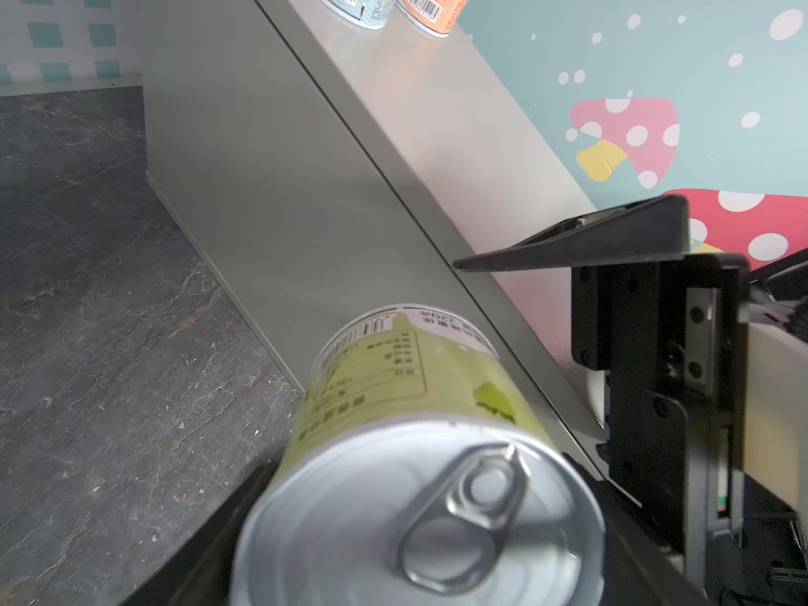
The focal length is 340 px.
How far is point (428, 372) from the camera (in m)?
0.074
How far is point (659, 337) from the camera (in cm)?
13.1
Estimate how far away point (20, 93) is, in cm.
42.4
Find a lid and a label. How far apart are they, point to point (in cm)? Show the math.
Lid: pixel (436, 510), depth ≈ 6.2 cm
Label: pixel (409, 360), depth ≈ 7.8 cm
Gap in the image plane ≈ 2.3 cm
Depth gap = 7.8 − 6.2 = 1.6 cm
Total distance = √(gap in the image plane² + depth gap²) = √(2.3² + 1.6²) = 2.8 cm
